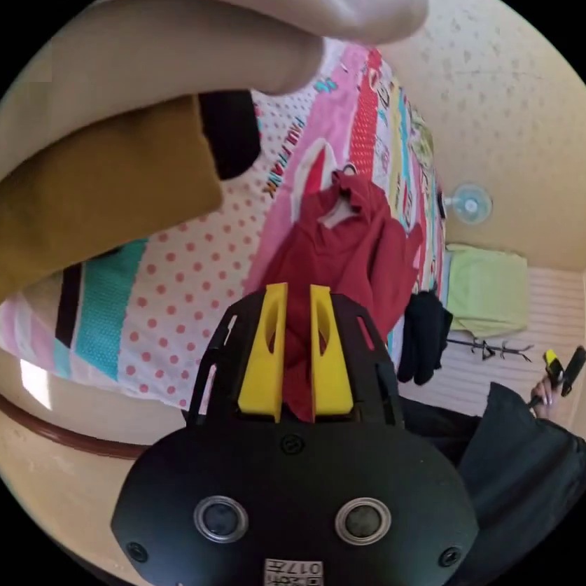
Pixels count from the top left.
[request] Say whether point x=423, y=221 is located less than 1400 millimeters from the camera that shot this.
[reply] yes
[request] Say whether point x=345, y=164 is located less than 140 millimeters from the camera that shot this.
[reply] no
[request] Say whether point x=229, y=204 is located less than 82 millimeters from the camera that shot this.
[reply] no
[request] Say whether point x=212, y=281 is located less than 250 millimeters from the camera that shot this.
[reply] yes
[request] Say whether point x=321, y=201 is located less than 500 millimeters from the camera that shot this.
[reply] yes
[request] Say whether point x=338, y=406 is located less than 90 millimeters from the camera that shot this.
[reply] yes
